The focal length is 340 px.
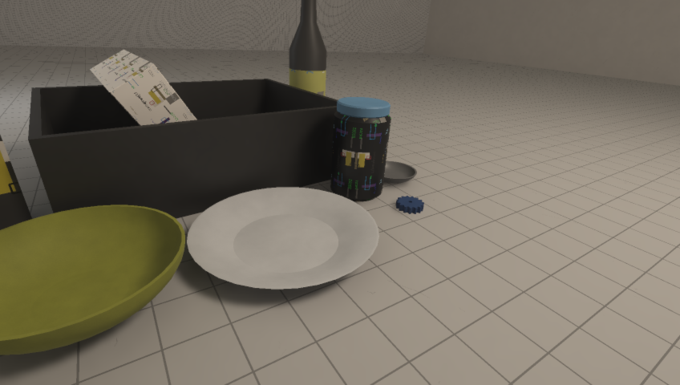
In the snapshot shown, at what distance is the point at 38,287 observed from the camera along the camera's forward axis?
0.309 meters

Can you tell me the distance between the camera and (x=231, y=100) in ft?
2.352

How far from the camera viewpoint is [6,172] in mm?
339

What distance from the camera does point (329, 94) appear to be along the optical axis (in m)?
1.308

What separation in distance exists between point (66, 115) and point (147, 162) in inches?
11.67

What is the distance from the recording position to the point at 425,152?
2.413 feet

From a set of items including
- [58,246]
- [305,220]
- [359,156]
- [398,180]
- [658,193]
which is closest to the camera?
[58,246]

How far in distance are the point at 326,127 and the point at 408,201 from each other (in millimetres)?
168

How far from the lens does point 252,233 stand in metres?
0.409

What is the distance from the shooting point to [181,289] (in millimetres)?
324

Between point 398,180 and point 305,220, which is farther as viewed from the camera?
point 398,180

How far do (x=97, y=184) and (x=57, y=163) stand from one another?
0.132 ft

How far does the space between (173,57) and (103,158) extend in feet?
7.052

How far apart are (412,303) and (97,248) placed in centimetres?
32.2

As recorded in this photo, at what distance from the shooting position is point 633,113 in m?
1.309

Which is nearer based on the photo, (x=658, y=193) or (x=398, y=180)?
(x=398, y=180)

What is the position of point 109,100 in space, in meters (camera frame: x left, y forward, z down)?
(0.394, 0.588, -0.157)

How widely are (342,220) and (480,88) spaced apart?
1529 millimetres

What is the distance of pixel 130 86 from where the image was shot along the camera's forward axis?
40.6 cm

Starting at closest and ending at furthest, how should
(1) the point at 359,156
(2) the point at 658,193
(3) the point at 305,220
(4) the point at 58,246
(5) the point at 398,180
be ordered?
(4) the point at 58,246
(3) the point at 305,220
(1) the point at 359,156
(5) the point at 398,180
(2) the point at 658,193

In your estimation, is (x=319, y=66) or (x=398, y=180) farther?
(x=319, y=66)

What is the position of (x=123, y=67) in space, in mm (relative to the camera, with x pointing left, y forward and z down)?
(289, 459, -167)

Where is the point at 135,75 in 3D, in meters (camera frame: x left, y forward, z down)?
(0.242, 0.406, -0.138)
